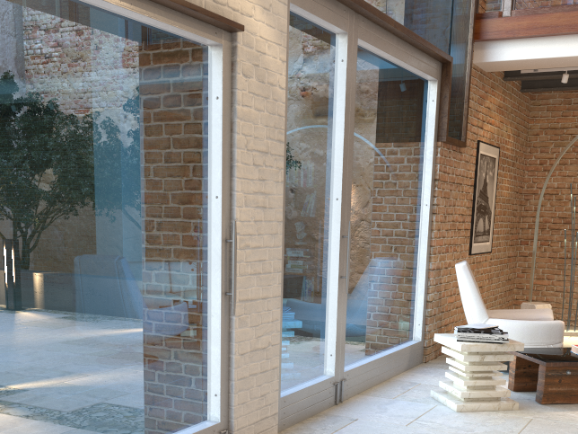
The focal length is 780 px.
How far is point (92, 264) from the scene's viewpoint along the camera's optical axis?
345 centimetres

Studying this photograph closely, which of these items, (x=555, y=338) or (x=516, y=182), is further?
(x=516, y=182)

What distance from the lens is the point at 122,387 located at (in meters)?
3.61

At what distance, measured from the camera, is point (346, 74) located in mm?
5621

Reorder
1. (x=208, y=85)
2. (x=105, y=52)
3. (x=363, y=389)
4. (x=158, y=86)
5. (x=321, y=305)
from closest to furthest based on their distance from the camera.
(x=105, y=52) → (x=158, y=86) → (x=208, y=85) → (x=321, y=305) → (x=363, y=389)

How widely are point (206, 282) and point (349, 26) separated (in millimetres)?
2273

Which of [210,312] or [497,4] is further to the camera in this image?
[497,4]

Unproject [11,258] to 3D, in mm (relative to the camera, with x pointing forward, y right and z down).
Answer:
(3041, -1069, 158)

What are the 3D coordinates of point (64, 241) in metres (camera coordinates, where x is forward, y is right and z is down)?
(3.30, -0.93, 0.10)

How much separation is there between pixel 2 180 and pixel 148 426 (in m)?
1.43

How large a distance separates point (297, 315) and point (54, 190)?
2.32m

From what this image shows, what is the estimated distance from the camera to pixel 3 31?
10.0 ft

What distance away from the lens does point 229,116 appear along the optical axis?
170 inches

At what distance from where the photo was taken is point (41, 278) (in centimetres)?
318

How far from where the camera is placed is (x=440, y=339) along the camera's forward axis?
590cm

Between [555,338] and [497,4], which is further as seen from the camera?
[497,4]

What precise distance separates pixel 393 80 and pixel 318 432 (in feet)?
9.89

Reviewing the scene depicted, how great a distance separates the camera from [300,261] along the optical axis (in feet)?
17.1

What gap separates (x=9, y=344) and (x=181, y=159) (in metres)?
1.39

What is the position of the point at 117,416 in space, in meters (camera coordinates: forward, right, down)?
(3.57, -0.81, 0.92)

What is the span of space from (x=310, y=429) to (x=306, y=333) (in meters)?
0.68

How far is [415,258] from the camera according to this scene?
7303 millimetres

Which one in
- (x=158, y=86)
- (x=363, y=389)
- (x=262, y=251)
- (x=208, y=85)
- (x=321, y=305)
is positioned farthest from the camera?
(x=363, y=389)
